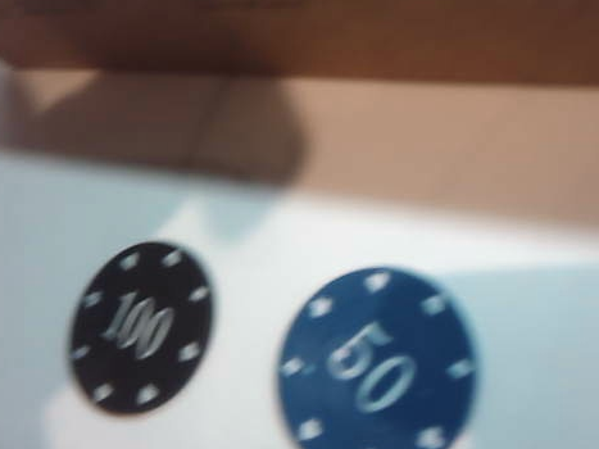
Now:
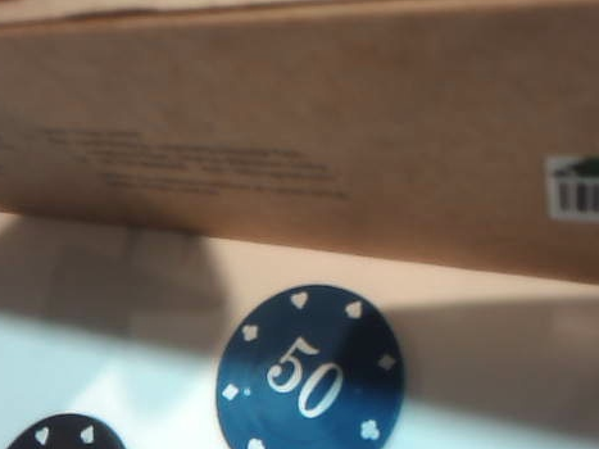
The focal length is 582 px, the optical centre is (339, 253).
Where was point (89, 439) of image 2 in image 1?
[173, 262]
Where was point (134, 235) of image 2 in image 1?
[212, 82]
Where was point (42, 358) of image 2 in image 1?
[128, 196]
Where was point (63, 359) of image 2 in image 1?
[147, 196]
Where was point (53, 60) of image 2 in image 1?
out of view
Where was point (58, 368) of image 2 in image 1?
[143, 204]
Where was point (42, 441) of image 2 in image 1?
[130, 266]
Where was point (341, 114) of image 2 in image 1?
out of view
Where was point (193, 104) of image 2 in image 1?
out of view
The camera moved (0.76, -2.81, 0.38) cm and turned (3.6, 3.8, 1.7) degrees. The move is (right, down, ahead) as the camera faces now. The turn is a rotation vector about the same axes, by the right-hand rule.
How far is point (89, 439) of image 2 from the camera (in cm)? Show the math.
Match in image 1: (173, 262)
Lens distortion: small
Without the rotation = (173, 262) rotated by (-3.6, -3.8, -1.7) degrees = (131, 305)
Shift in y = 305 - 439 = -134 px
Pixels from centre = 305 - 253 = 52 px
Depth = (focal length · move down - pixels from centre · move ahead) / shift = (582 · (-2.81) - 52 · 0.38) / (-134) = (-1635.42 - 19.76) / (-134) = -1655.18 / (-134) = 12.4 cm
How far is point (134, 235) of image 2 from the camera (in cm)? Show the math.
Match in image 1: (212, 82)
Lens distortion: small
Without the rotation = (212, 82) rotated by (-3.6, -3.8, -1.7) degrees = (169, 123)
Shift in y = 123 - 235 = -112 px
Pixels from centre = 123 - 253 = -130 px
Depth = (focal length · move down - pixels from centre · move ahead) / shift = (582 · (-2.81) - (-130) · 0.38) / (-112) = (-1635.42 - (-49.4)) / (-112) = -1586.02 / (-112) = 14.2 cm
